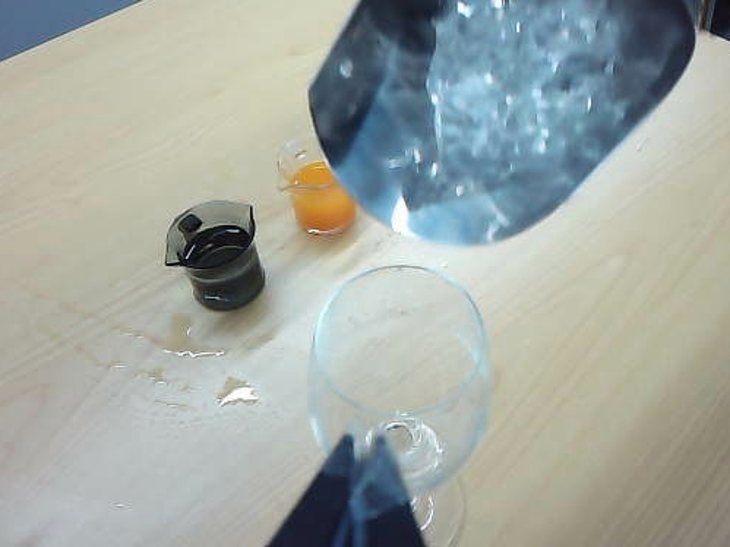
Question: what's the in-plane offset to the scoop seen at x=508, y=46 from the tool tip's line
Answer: right by 4.0 cm, up by 0.6 cm

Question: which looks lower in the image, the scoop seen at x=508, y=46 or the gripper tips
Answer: the gripper tips

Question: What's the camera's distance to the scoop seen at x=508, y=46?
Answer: 25.6 cm

